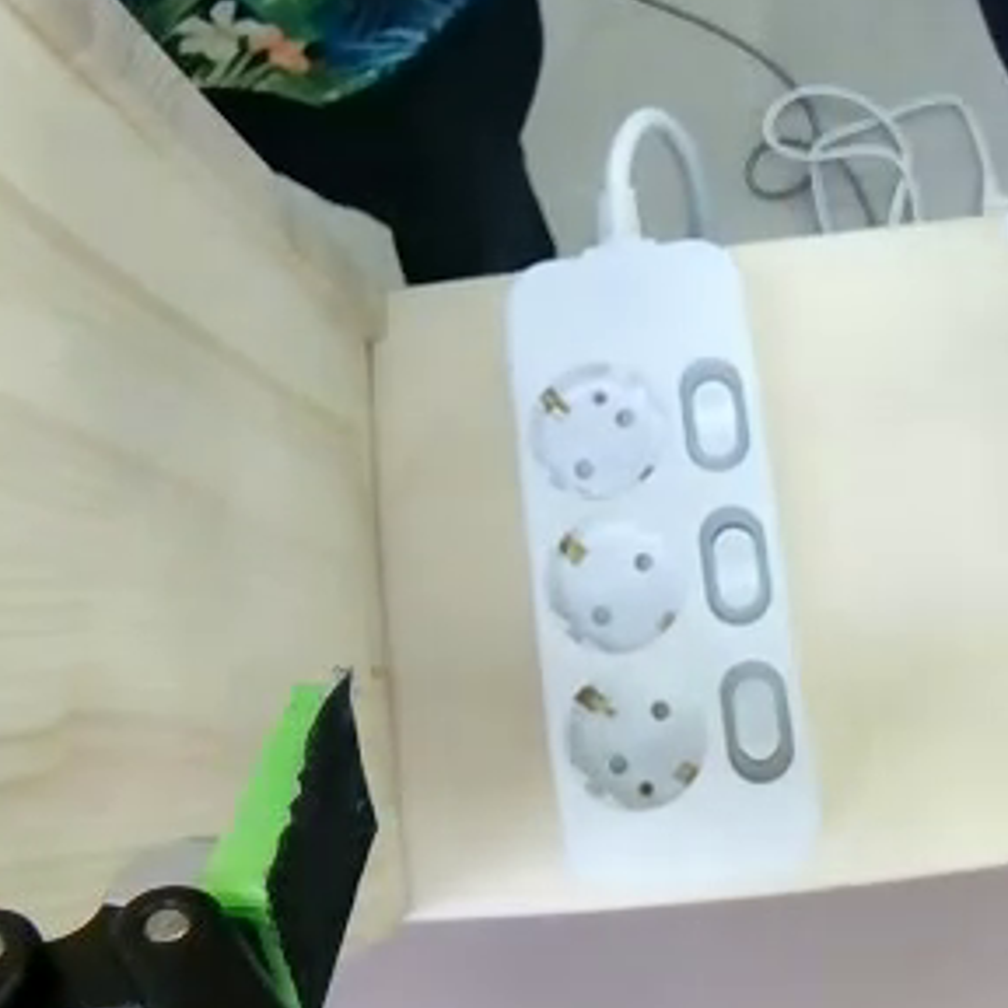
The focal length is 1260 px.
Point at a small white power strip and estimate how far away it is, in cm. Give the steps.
Position in the image: (656, 537)
Opposite edges: (606, 241), (700, 886)
Size in pixels = sqrt((700 - 606)**2 + (886 - 241)**2) = 652 px
Actual size ~ 18.2 cm
Depth = focal length * actual size / size in pixels = 1260 * 18.2 / 652 = 35.2 cm
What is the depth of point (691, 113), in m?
1.496
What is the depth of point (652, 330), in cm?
35.6
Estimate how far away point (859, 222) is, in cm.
144.4
